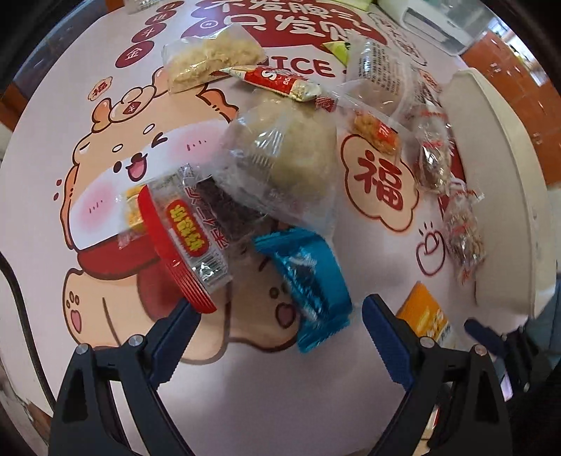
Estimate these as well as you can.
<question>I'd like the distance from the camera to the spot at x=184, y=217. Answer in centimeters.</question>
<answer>Roughly 10.4 centimeters.</answer>
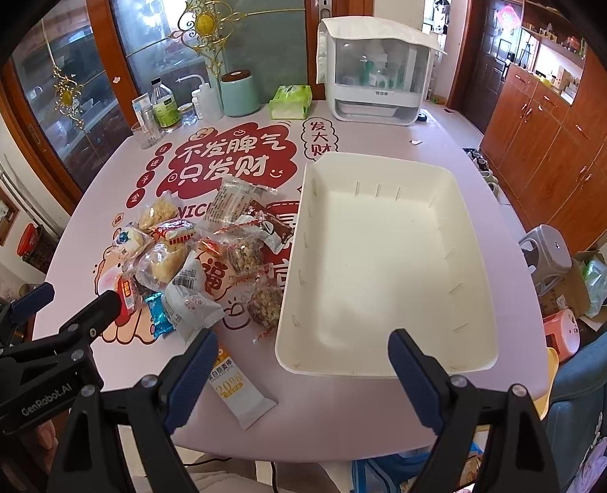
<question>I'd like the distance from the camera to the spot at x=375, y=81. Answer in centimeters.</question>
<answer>Roughly 47.8 centimeters.</answer>
